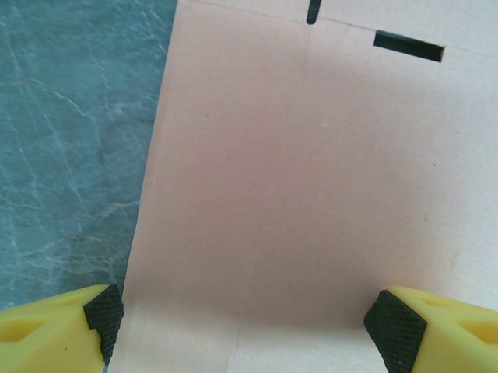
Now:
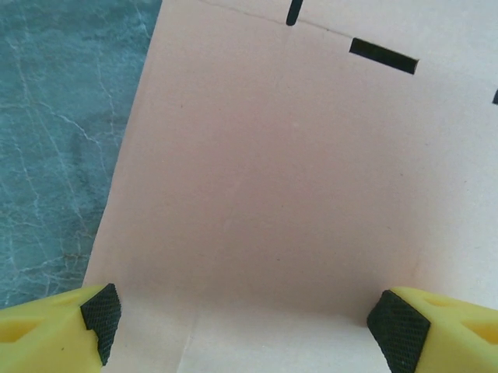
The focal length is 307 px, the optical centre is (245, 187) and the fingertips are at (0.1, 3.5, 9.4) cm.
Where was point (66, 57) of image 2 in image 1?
[54, 30]
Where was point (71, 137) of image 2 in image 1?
[65, 114]
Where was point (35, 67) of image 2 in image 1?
[24, 42]
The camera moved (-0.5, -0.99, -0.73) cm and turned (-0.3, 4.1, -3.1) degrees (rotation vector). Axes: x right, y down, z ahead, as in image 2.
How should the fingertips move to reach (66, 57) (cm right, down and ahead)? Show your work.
In image 1: (54, 30)
Lens distortion: small
With the camera's turn undone = (54, 30) rotated by (0.3, -4.1, 3.1) degrees = (31, 9)
Disparity in y = 9 − 57 = -48 px
Pixels from centre = 9 − 187 = -178 px
Depth = (focal length × move down − pixels from centre × move ahead) / disparity = (307 × (-0.99) − (-178) × (-0.73)) / (-48) = (-303.93 − 129.94) / (-48) = -433.87 / (-48) = 9.0 cm
Right of the camera = (x − centre x) × depth / focal length = (66 − 245) × 9.0 / 307 = -5.2 cm
Down from the camera = (y − centre y) × depth / focal length = (57 − 187) × 9.0 / 307 = -3.8 cm
From the fingertips = (right, down, depth) − fingertips = (-5.2, -3.8, 9.0) − (0.1, 3.5, 9.4) = (-5.3, -7.3, -0.4) cm
Would the fingertips close on that exact spot? no
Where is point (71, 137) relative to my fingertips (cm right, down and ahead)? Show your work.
In image 1: (65, 114)
Lens distortion: small
With the camera's turn undone = (65, 114) rotated by (0.3, -4.1, 3.1) degrees = (38, 98)
Disparity in y = 98 − 137 = -39 px
Pixels from centre = 98 − 187 = -89 px
Depth = (focal length × move down − pixels from centre × move ahead) / disparity = (307 × (-0.99) − (-89) × (-0.73)) / (-39) = (-303.93 − 64.97) / (-39) = -368.9 / (-39) = 9.5 cm
Right of the camera = (x − centre x) × depth / focal length = (71 − 245) × 9.5 / 307 = -5.4 cm
Down from the camera = (y − centre y) × depth / focal length = (137 − 187) × 9.5 / 307 = -1.5 cm
From the fingertips = (right, down, depth) − fingertips = (-5.4, -1.5, 9.5) − (0.1, 3.5, 9.4) = (-5.5, -5.0, 0.1) cm
Would the fingertips close on that exact spot? no
